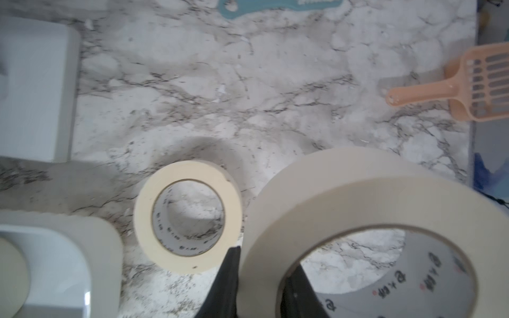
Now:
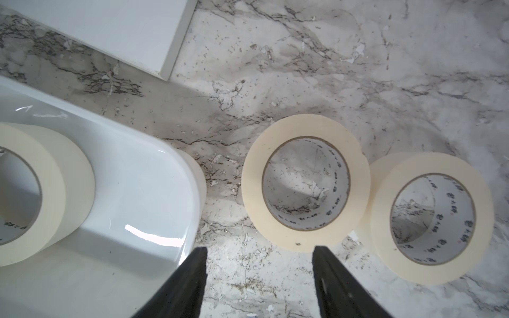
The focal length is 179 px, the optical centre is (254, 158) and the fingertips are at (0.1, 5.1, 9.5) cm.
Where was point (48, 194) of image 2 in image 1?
out of view
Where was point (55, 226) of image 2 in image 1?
out of view
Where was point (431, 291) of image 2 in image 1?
[334, 266]
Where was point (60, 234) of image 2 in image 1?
out of view
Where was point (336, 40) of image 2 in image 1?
[200, 88]
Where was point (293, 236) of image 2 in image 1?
[190, 262]
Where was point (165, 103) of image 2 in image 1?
[71, 179]
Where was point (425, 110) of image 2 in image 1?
[288, 122]
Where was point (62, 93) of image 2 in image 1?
out of view
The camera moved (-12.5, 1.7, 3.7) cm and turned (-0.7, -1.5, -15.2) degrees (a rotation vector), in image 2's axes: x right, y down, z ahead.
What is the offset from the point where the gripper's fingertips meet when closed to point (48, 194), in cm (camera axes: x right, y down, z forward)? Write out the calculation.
In image 1: out of view, so can't triangulate
Depth by eye ≈ 14.8 cm
Right of the camera ≈ -17.2 cm
Down from the camera ≈ 2.8 cm
From the fingertips = (right, down, depth) − fingertips = (-17.2, 2.8, 14.8) − (0.1, 5.1, 9.5) = (-17.3, -2.3, 5.3) cm
Between the fingers? no
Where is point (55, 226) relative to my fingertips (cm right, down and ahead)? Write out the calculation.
In image 1: out of view, so can't triangulate
Depth by eye ≈ 15.2 cm
Right of the camera ≈ -17.0 cm
Down from the camera ≈ 5.5 cm
From the fingertips = (right, down, depth) − fingertips = (-17.0, 5.5, 15.2) − (0.1, 5.1, 9.5) = (-17.1, 0.4, 5.7) cm
Between the fingers? no
